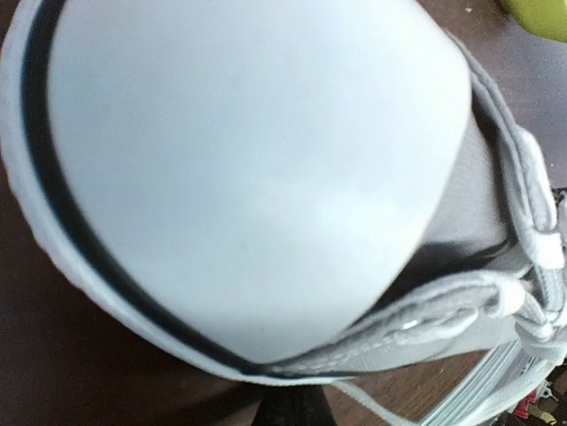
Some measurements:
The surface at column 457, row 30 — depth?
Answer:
Around 4.2in.
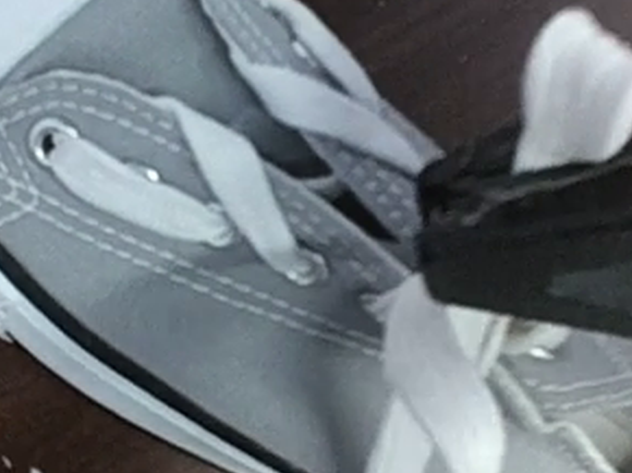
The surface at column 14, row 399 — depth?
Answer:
Around 5.7in.
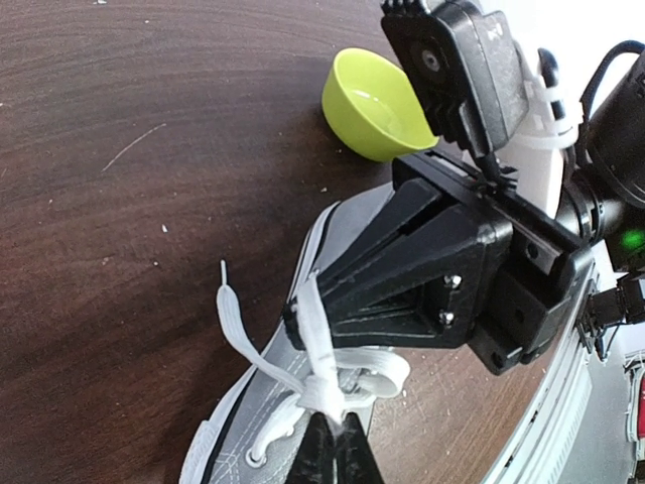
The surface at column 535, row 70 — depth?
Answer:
Around 3.1in.
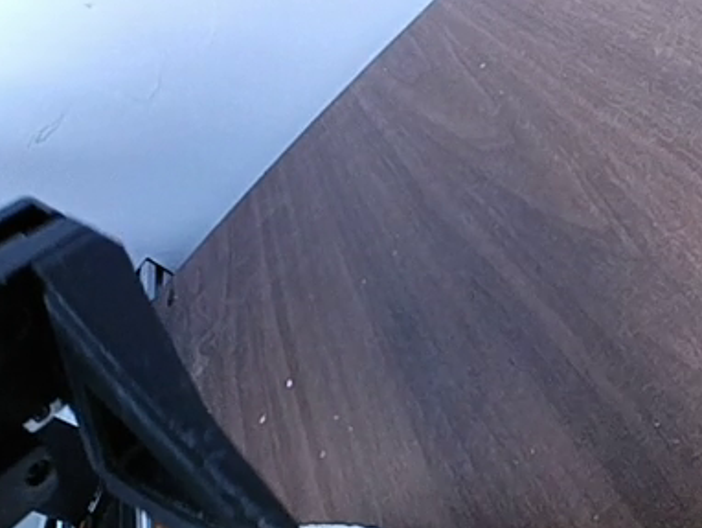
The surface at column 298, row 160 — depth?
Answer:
Around 16.3in.
